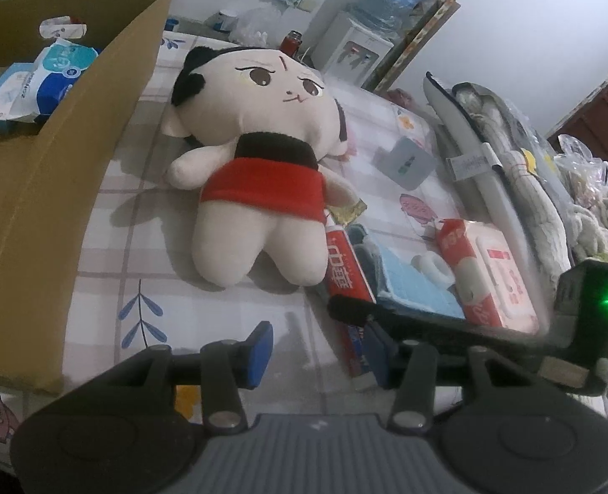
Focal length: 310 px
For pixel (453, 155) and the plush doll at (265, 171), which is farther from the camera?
Pixel (453, 155).
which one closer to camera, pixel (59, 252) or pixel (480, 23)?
Pixel (59, 252).
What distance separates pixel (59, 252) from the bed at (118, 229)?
2.7 inches.
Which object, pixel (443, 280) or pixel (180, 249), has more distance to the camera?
Pixel (443, 280).
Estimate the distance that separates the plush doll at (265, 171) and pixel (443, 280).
9.2 inches.
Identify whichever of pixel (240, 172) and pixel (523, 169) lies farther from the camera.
Pixel (523, 169).
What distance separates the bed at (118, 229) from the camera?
8.6 inches.
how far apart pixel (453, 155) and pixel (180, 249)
20.1 inches.
